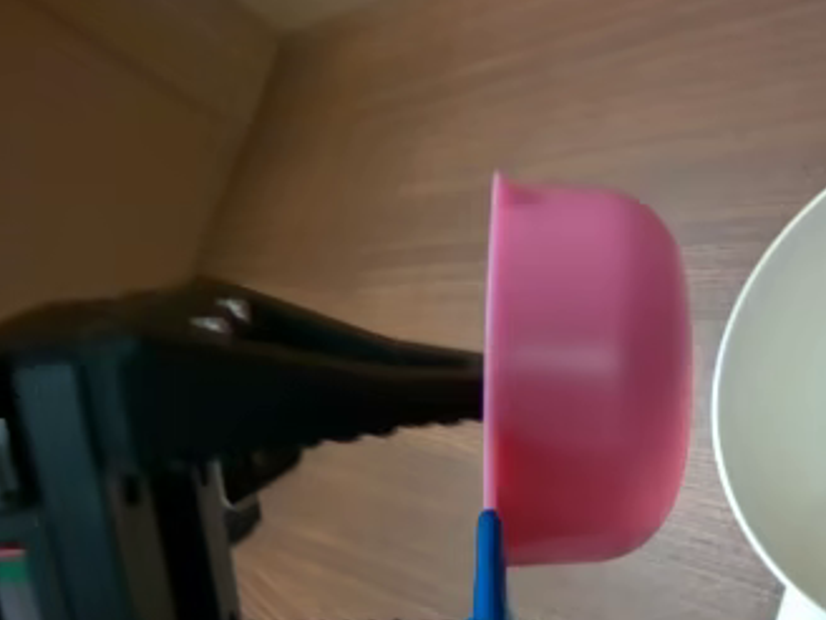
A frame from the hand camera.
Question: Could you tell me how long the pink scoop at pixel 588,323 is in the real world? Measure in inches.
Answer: It comes to about 2.4 inches.

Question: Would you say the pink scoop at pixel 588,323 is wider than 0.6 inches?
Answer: Yes.

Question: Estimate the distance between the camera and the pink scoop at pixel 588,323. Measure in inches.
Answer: The depth is 4.8 inches.

